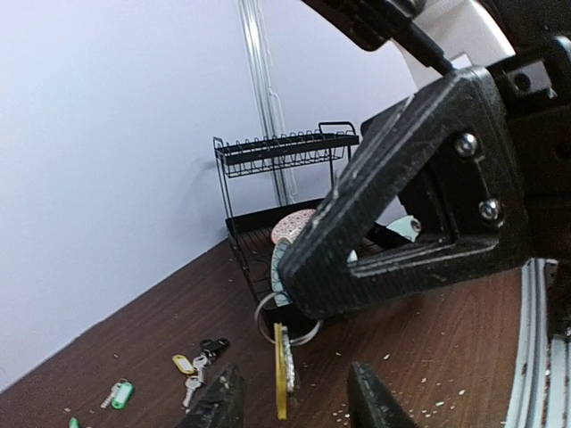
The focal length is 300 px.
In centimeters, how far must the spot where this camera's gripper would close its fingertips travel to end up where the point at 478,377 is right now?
34.5

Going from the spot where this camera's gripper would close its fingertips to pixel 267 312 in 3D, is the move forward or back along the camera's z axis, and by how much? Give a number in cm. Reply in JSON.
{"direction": "forward", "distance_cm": 29.0}

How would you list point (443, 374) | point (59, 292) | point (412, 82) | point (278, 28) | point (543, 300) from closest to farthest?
point (443, 374) < point (543, 300) < point (59, 292) < point (412, 82) < point (278, 28)

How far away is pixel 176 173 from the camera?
65.6 centimetres

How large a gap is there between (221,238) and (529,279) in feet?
2.38

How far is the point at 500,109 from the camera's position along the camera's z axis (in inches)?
2.78

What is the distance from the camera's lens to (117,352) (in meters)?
0.44

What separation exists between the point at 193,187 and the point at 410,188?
0.67m

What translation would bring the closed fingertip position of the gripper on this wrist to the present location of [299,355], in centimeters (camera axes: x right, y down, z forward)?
(0.6, 13.9, 31.2)

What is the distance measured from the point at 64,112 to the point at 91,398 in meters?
0.51

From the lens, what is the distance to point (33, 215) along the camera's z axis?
1.347 ft

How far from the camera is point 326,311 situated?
7.2 cm

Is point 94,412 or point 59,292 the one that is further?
point 59,292

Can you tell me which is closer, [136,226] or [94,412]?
[94,412]

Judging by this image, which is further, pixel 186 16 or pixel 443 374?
pixel 186 16

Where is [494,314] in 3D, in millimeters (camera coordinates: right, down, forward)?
(315, 144, 386)

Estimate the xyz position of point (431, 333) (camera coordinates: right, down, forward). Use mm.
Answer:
(201, 163, 389)

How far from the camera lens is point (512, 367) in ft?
0.96

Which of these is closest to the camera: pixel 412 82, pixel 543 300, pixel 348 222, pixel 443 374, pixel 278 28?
pixel 348 222

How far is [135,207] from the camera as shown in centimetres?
58.5

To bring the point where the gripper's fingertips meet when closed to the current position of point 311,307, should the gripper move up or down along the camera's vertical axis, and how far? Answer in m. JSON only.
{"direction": "up", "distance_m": 0.032}

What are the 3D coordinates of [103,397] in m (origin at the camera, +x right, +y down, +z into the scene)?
(-0.300, 0.273, 0.350)

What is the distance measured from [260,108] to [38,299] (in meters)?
0.75

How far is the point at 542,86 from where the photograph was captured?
0.207ft

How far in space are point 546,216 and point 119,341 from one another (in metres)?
0.61

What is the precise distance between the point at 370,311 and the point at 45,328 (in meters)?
0.62

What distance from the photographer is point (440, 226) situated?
91mm
